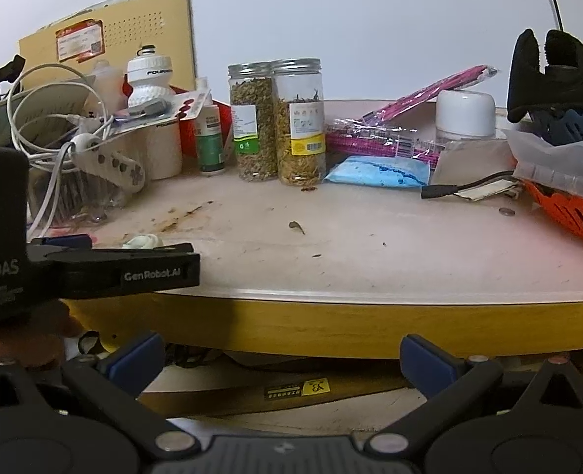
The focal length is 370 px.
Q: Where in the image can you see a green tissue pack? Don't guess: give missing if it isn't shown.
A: missing
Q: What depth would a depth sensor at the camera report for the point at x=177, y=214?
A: 36.6 cm.
